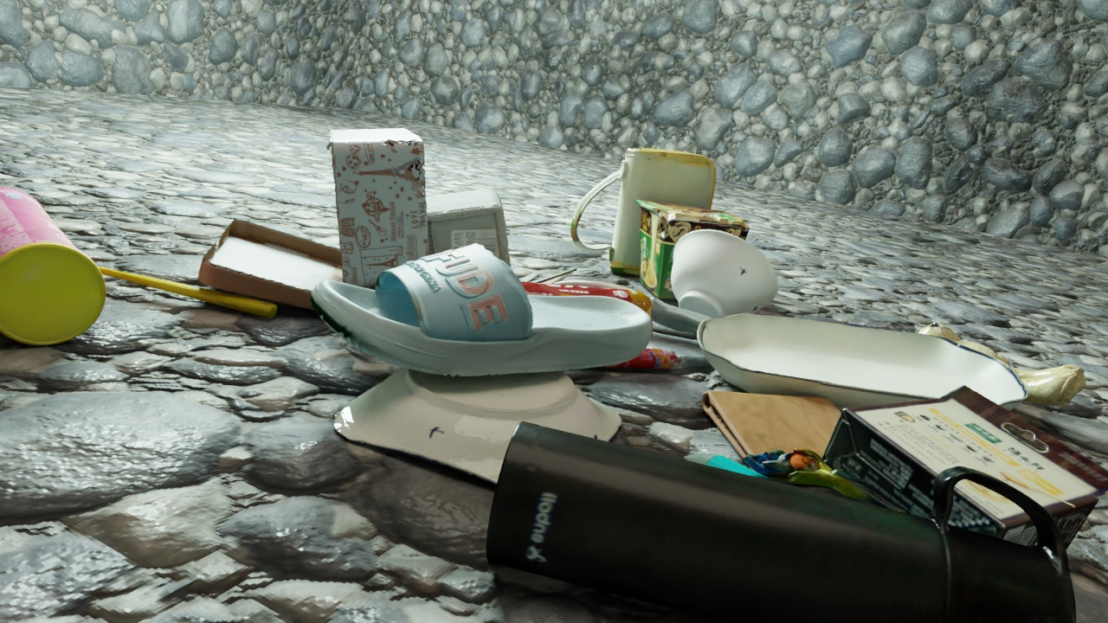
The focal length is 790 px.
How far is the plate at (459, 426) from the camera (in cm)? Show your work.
Edge pixels: (333, 420), (621, 426)
Actual span across the view ≈ 19.0 cm
Apparent span = sqrt((621 - 333)^2 + (426 - 420)^2) = 288 px
Distance = focal length * actual span / apparent span = 790 * 19.0 / 288 = 52.1 cm
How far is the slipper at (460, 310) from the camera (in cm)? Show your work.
Edge pixels: (318, 310), (644, 312)
Actual span across the view ≈ 22.5 cm
Apparent span = sqrt((644 - 318)^2 + (312 - 310)^2) = 326 px
Distance = focal length * actual span / apparent span = 790 * 22.5 / 326 = 54.5 cm
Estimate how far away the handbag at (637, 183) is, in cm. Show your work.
Edge pixels: (712, 161), (611, 271)
Actual span across the view ≈ 19.2 cm
Apparent span = sqrt((712 - 611)^2 + (271 - 161)^2) = 149 px
Distance = focal length * actual span / apparent span = 790 * 19.2 / 149 = 101.8 cm
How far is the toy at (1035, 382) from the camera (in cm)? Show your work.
Edge pixels: (917, 332), (1085, 383)
Actual span across the view ≈ 16.1 cm
Apparent span = sqrt((1085 - 917)^2 + (383 - 332)^2) = 176 px
Distance = focal length * actual span / apparent span = 790 * 16.1 / 176 = 72.3 cm
